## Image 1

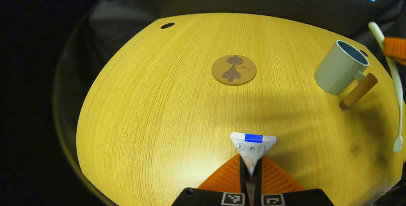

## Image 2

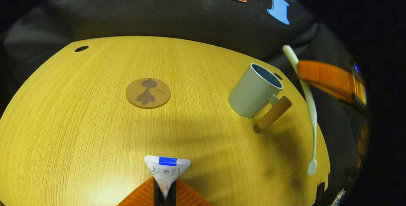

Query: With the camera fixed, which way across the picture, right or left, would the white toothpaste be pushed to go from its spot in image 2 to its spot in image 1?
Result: Right
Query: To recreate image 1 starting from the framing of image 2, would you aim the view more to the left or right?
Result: Left
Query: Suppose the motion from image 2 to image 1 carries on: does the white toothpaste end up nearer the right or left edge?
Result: Right
